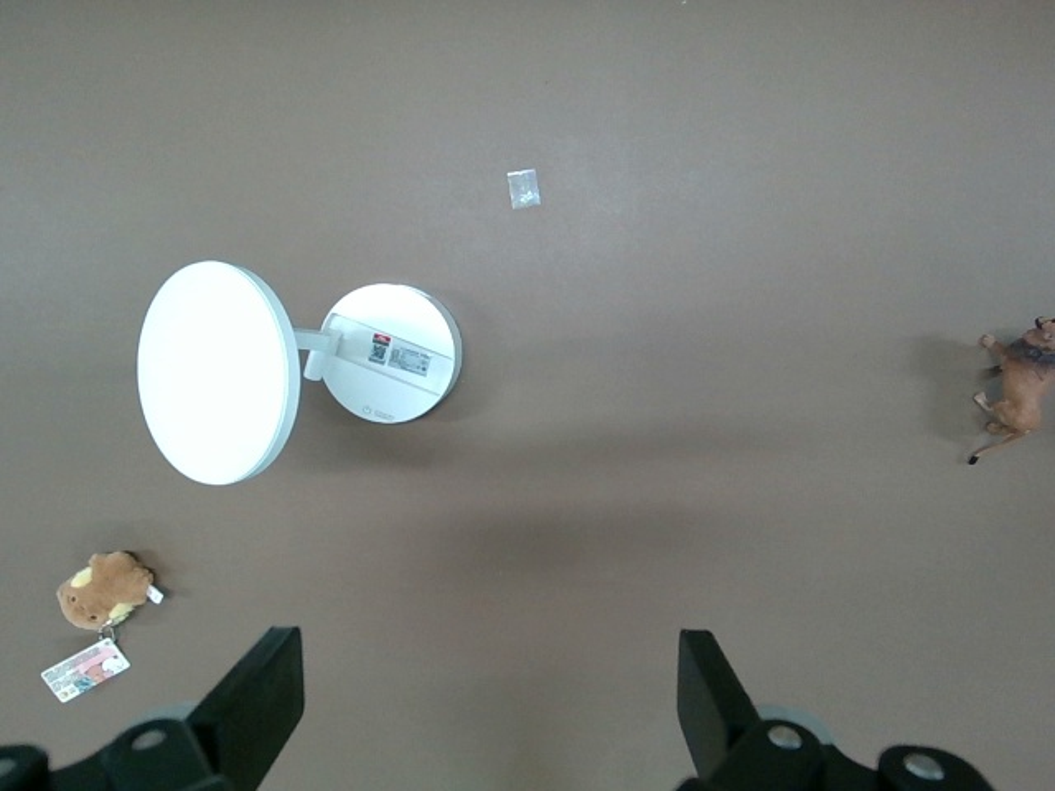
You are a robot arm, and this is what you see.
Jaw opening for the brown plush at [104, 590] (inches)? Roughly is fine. 3 inches
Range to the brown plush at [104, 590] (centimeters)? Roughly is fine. 59 centimeters
